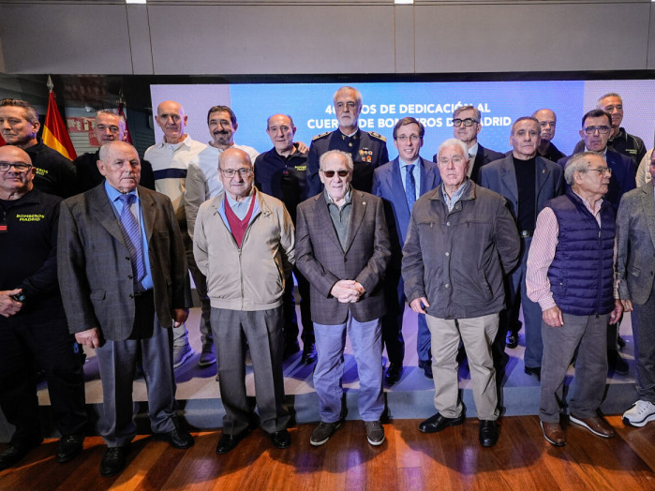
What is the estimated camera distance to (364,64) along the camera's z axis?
469cm

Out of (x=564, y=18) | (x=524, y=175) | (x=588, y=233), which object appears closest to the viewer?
(x=588, y=233)

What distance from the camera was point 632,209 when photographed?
2.43 metres

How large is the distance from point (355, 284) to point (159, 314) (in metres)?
1.12

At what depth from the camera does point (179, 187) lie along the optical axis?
130 inches

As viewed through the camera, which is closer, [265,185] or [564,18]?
[265,185]

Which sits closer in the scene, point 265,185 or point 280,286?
point 280,286

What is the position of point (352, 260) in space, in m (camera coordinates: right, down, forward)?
(0.15, 0.09, 2.42)

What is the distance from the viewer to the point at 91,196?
7.67 ft

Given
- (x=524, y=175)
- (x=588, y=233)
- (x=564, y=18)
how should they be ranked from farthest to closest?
(x=564, y=18)
(x=524, y=175)
(x=588, y=233)

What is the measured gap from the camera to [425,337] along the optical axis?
302cm

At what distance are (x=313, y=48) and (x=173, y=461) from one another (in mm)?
4168

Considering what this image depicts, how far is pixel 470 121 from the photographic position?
2994 millimetres

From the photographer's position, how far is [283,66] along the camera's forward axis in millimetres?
4697

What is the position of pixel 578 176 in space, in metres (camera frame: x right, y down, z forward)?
(1.38, -0.38, 2.26)

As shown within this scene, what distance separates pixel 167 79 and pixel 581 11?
4.69 m

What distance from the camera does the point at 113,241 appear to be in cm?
230

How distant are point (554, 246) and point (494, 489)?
4.37ft

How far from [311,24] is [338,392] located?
395 centimetres

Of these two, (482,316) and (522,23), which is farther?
(522,23)

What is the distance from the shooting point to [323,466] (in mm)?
2347

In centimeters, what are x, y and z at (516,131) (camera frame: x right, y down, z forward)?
(126, -75, 275)

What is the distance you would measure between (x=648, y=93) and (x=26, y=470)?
266 inches
